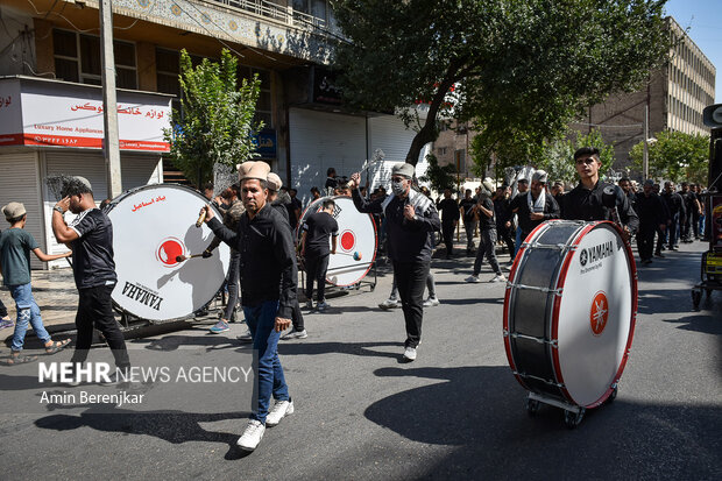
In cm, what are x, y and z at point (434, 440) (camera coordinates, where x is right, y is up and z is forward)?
(52, -142, 362)

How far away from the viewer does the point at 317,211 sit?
8.15 metres

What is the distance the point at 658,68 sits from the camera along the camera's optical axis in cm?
1488

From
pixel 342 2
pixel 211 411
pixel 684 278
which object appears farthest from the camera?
pixel 342 2

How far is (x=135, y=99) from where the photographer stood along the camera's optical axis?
13820 millimetres

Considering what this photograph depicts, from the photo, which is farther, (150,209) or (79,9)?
(79,9)

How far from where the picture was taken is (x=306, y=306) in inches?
338

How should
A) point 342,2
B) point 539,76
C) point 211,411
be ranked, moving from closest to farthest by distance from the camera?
point 211,411
point 539,76
point 342,2

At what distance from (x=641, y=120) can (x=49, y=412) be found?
5849cm

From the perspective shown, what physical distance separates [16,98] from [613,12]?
15300 millimetres

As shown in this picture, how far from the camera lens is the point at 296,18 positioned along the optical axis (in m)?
18.2

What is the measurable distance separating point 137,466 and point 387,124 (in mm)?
21081

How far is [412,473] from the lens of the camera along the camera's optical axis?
3.21m

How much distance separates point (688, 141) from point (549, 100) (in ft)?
123

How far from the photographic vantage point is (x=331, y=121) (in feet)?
66.6

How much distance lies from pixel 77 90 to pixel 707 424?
1417 cm

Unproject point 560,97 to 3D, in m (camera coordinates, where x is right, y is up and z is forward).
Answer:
(5.52, 3.96, 14.10)

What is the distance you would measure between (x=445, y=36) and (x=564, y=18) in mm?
2892

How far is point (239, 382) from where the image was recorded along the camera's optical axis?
4.93 m

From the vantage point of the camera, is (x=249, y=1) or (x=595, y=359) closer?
(x=595, y=359)

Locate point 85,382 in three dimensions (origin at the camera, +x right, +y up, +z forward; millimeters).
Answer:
(-2672, -1379, 4949)

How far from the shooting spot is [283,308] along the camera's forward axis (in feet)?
11.8

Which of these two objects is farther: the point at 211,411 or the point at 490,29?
the point at 490,29
